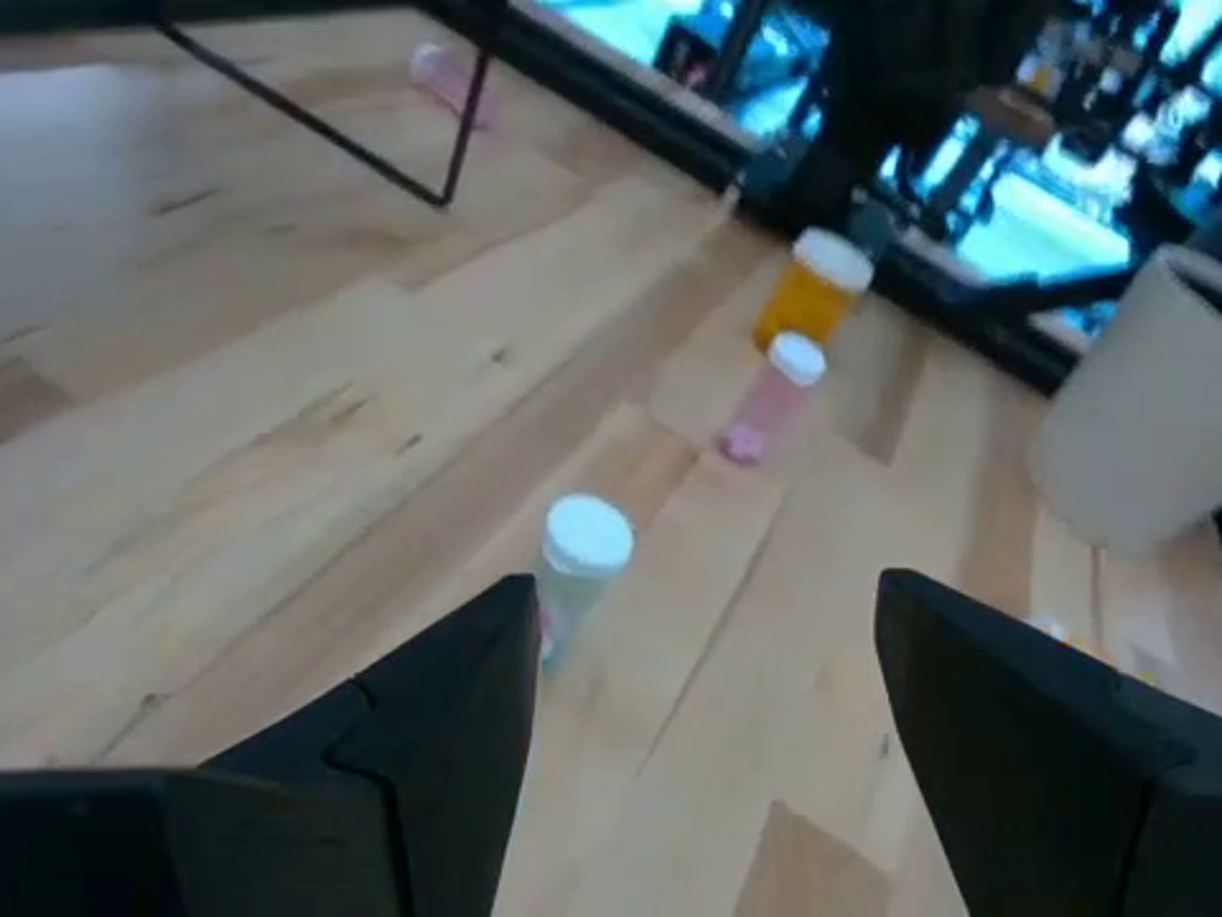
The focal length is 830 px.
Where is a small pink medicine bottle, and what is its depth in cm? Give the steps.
Pixel: (795, 365)
Edge pixels: (739, 461), (807, 339)
Span in the image = sqrt((807 - 739)^2 + (461 - 339)^2) = 140 px
Real span ≈ 6.7 cm
Depth = focal length * real span / span in the image = 830 * 6.7 / 140 = 39.7 cm
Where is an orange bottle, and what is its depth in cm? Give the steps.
Pixel: (823, 281)
Edge pixels: (776, 281), (844, 315)
Span in the image = sqrt((844 - 776)^2 + (315 - 281)^2) = 76 px
Real span ≈ 4.3 cm
Depth = focal length * real span / span in the image = 830 * 4.3 / 76 = 47.0 cm
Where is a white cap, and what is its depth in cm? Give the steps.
Pixel: (586, 531)
Edge pixels: (546, 536), (632, 536)
Span in the image = 632 - 546 = 86 px
Real span ≈ 2.6 cm
Depth = focal length * real span / span in the image = 830 * 2.6 / 86 = 25.1 cm
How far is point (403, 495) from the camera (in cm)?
30.2
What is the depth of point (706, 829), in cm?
25.7
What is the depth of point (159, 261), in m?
0.34
